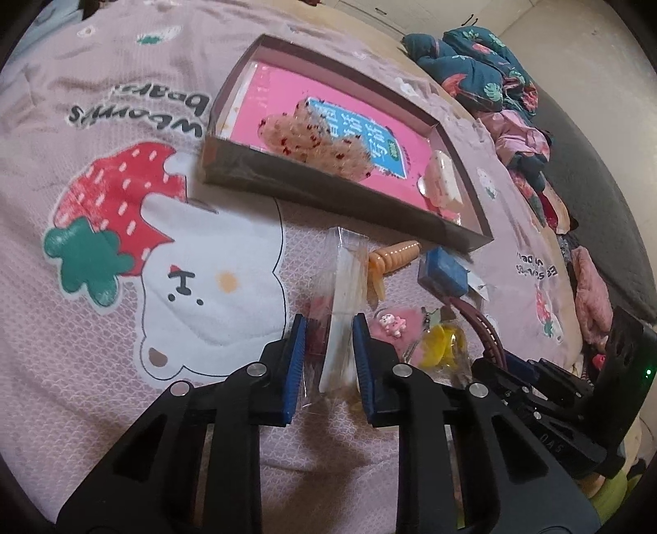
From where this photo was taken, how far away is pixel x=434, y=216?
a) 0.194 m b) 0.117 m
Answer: a)
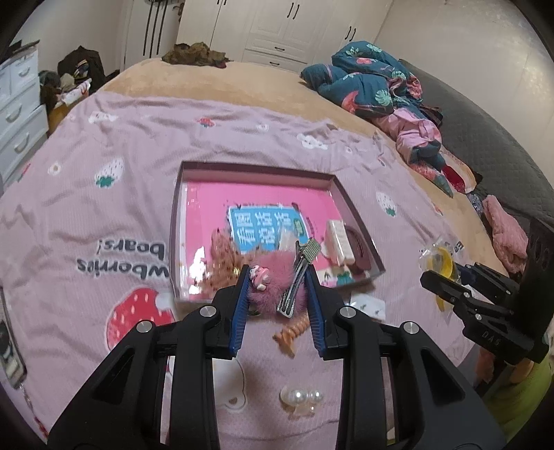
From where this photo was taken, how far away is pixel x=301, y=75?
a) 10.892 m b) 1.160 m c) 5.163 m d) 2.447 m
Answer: b)
